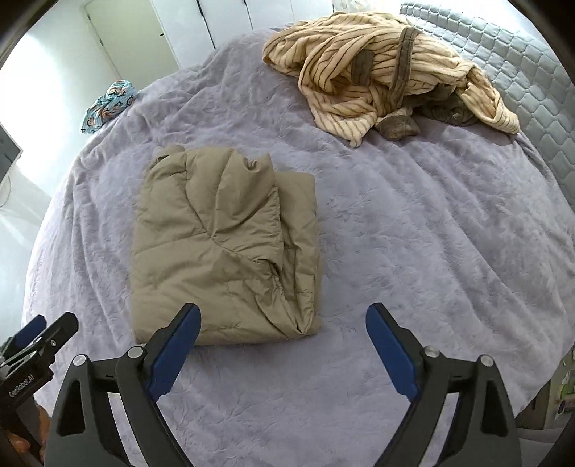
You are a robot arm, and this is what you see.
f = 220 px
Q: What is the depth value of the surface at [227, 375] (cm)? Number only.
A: 28
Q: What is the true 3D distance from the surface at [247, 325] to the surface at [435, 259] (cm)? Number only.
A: 34
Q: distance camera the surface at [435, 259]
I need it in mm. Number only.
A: 342
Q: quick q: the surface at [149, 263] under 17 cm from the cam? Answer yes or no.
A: no
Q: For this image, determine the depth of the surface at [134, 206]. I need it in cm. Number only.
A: 47
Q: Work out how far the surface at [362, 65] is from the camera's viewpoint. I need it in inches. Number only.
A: 15
